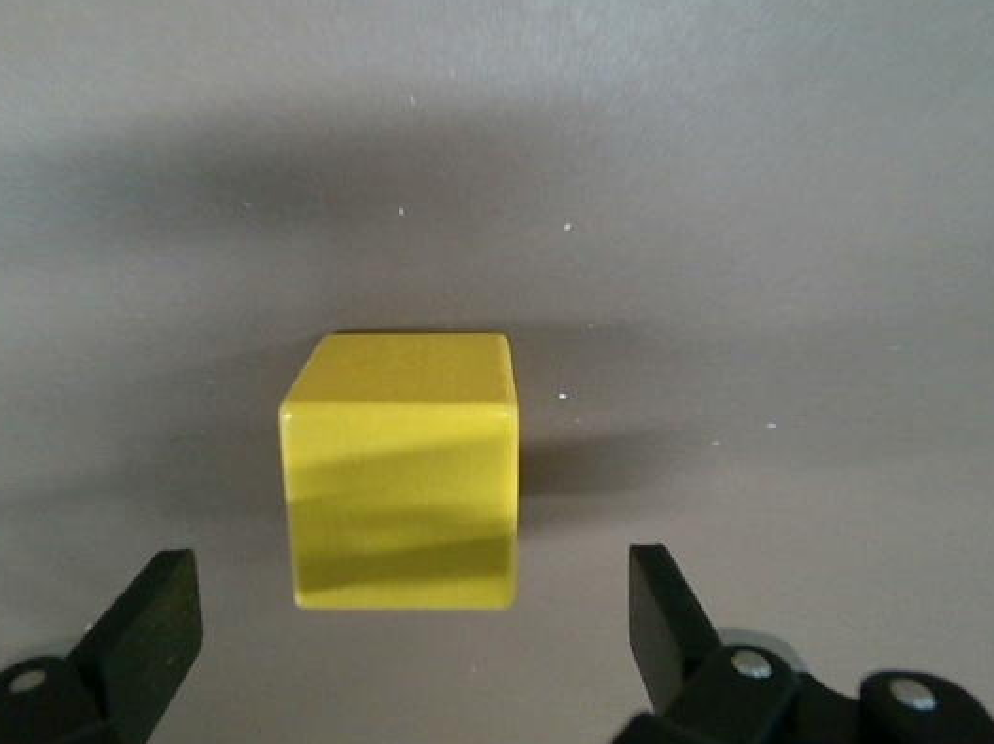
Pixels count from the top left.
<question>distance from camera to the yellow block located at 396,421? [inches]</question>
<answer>6.1 in</answer>
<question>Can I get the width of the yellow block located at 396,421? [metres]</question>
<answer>0.050 m</answer>
